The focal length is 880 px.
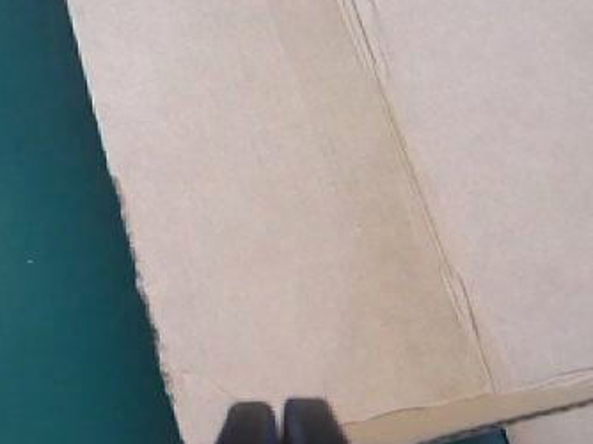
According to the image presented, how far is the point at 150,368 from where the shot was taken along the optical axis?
0.878 ft

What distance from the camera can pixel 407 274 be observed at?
0.27 m

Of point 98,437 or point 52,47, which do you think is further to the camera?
point 52,47

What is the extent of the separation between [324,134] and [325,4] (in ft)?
0.17

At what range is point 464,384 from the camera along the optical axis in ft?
0.85

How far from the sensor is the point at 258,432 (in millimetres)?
104

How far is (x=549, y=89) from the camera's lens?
29.2 cm

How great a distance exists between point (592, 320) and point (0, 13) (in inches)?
9.00

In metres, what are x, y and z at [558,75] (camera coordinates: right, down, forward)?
(0.086, -0.048, 0.294)

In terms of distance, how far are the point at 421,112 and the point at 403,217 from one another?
0.04 m

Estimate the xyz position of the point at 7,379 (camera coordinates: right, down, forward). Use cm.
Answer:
(-8.9, 4.9, 27.0)

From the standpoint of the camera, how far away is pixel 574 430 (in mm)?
253

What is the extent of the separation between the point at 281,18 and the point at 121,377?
13.4 cm

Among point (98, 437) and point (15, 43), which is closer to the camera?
point (98, 437)

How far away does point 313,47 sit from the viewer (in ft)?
0.99

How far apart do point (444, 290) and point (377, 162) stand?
0.05 m

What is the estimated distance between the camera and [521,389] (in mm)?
258

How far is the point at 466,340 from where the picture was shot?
26.4 cm

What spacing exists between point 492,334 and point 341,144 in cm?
7.8

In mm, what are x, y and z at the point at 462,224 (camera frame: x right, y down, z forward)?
(52, 1, 278)
